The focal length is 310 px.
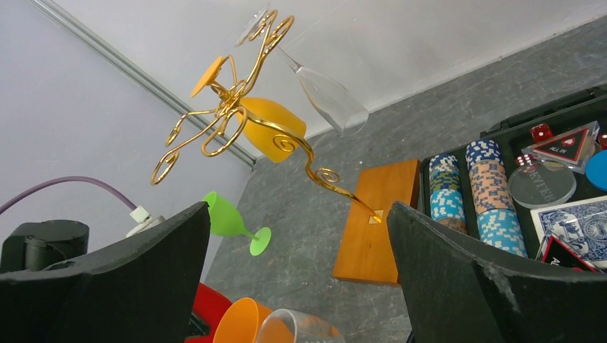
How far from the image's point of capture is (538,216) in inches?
12.03

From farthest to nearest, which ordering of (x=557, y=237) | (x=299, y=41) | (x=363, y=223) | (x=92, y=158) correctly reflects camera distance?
(x=92, y=158), (x=299, y=41), (x=363, y=223), (x=557, y=237)

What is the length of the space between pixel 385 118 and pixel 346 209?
226mm

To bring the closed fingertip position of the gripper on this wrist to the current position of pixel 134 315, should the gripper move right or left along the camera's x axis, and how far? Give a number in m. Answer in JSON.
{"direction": "left", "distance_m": 0.043}

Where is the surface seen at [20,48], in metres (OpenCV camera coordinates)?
(-0.663, -0.294, 0.725)

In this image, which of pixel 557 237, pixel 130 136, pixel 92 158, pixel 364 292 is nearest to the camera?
pixel 557 237

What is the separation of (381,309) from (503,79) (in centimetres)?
42.1

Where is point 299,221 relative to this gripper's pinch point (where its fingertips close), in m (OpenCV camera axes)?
(-0.004, 0.091, 0.537)

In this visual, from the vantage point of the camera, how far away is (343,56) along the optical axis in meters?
0.670

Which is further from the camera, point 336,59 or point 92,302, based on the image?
point 336,59

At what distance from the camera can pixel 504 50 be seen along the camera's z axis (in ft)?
1.797

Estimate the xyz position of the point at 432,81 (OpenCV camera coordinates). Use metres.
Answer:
(0.271, -0.189, 0.640)

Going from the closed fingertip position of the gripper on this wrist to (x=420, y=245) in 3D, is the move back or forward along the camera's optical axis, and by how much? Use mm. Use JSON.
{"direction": "back", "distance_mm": 41}

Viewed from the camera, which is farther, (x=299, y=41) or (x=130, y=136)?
(x=130, y=136)

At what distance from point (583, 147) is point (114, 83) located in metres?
0.998

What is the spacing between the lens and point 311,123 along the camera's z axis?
0.869m

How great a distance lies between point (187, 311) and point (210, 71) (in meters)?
0.379

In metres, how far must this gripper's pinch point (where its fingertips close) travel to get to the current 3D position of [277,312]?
0.208

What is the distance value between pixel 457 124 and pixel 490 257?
1.666 ft

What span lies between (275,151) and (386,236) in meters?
0.215

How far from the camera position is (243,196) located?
966 millimetres

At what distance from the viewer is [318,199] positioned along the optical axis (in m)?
0.684

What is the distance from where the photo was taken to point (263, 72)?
773 millimetres

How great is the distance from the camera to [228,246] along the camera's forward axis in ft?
2.773

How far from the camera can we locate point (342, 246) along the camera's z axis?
523mm

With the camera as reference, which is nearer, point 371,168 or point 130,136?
point 371,168

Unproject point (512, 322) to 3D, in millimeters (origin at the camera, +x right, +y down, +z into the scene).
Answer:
(43, 31, 62)
